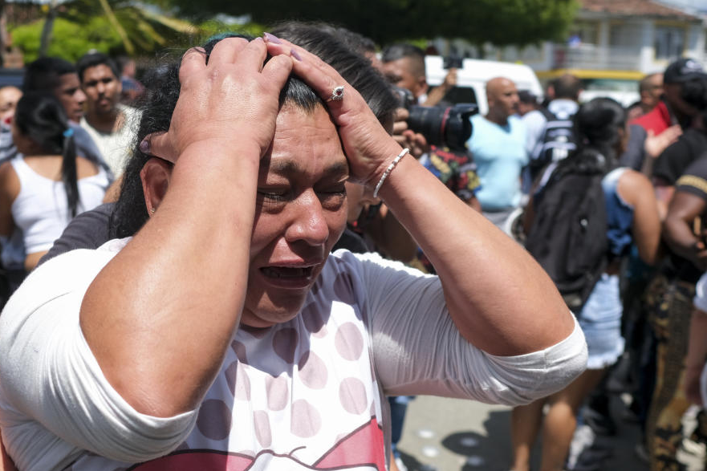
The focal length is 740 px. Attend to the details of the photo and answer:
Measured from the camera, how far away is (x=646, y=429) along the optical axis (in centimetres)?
432

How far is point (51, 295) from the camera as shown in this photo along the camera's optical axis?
3.51ft

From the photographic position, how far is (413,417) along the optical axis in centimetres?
494

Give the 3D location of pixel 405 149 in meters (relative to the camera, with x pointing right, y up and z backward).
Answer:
(0.10, 0.16, -1.40)

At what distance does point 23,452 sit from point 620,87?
38.0 meters

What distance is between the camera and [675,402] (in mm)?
3819

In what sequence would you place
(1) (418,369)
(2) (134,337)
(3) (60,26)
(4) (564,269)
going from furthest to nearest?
(3) (60,26) > (4) (564,269) > (1) (418,369) > (2) (134,337)

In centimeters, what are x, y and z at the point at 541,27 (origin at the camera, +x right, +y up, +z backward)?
(683, 756, -2709)

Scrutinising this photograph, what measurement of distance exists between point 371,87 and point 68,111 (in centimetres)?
356

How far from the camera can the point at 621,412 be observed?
5215 millimetres

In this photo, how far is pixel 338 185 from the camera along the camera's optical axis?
4.36ft

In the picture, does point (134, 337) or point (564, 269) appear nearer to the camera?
point (134, 337)

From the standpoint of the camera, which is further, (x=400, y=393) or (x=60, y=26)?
(x=60, y=26)

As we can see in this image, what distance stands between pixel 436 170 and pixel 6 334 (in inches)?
110

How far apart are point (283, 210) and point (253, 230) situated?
0.07 metres

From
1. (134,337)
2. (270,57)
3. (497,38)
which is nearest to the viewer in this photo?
(134,337)

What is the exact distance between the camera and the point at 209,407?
1.21 m

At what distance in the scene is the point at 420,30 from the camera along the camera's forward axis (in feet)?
83.6

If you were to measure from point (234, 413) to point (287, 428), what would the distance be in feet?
0.33

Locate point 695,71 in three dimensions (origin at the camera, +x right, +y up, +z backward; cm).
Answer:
(227, 109, -496)

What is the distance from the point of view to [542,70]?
43073 millimetres

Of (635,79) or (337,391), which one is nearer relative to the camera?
(337,391)

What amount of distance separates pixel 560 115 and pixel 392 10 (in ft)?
62.7
